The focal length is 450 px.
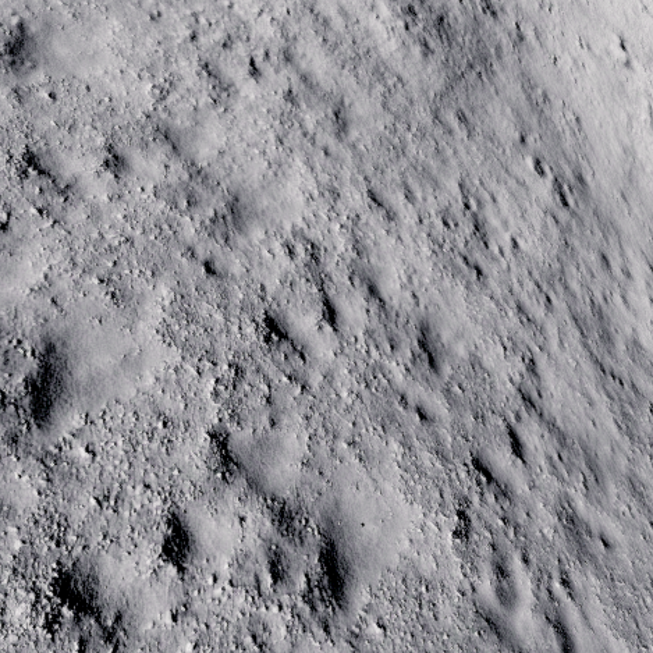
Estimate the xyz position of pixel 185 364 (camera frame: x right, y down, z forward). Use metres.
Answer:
(-1.90, 0.54, 6.20)

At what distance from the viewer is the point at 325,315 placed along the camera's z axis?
7.57m

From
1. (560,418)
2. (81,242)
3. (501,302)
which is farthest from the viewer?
(501,302)

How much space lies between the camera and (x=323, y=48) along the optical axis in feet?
37.4

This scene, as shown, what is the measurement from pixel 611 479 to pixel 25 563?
946 centimetres

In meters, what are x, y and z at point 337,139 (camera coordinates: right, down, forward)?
(0.28, -3.97, 10.04)

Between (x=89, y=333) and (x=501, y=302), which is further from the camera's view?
(x=501, y=302)

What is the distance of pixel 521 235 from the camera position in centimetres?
1123

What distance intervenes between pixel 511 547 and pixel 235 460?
4.51 meters

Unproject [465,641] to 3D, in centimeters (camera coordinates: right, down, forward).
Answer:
(188, 425, 552)

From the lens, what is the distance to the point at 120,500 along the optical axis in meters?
5.05

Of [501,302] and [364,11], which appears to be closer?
[501,302]

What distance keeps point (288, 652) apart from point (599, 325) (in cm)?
1015

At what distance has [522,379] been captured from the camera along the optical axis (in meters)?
8.67

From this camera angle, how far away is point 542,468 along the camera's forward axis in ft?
25.1

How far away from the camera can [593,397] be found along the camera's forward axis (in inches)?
365

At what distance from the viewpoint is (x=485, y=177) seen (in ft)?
38.5

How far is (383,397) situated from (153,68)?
7341 millimetres

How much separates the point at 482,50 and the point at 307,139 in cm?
884

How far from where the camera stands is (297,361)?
689 centimetres

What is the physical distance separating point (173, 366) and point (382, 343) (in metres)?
3.44

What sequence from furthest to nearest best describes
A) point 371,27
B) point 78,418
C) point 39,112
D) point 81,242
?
point 371,27 > point 39,112 > point 81,242 > point 78,418

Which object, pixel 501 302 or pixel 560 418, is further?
pixel 501 302
